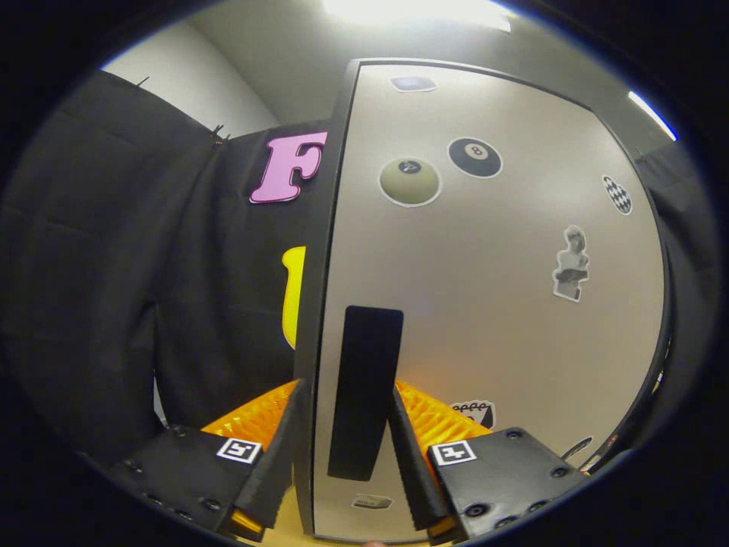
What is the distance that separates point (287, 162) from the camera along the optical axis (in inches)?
28.70

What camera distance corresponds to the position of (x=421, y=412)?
0.094 metres

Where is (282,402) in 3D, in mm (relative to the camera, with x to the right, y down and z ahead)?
(-41, 74, 104)

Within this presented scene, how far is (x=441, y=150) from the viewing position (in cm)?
16.2

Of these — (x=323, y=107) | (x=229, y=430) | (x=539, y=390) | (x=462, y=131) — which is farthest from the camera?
(x=323, y=107)

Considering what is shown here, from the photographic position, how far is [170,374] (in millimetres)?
584

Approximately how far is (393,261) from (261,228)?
0.644m

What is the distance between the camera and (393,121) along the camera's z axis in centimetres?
17.6

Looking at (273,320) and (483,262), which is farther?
(273,320)

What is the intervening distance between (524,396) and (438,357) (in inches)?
3.02

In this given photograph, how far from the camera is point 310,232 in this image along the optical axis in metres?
0.166

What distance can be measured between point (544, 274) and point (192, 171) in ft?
3.805

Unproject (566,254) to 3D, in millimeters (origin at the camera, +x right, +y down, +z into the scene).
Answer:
(144, -18, 133)

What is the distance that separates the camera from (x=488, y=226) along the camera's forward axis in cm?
14.6

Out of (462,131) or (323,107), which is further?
(323,107)

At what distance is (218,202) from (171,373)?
0.711 m

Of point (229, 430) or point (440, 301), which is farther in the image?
point (440, 301)

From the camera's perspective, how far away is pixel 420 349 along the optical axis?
0.459 feet

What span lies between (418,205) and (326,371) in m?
0.136

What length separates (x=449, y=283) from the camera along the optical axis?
0.145 metres

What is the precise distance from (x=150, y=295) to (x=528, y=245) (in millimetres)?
963

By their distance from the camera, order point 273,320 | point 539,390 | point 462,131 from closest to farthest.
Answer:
1. point 539,390
2. point 462,131
3. point 273,320

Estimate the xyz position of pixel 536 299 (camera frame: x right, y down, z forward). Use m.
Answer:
(0.112, 0.018, 0.134)
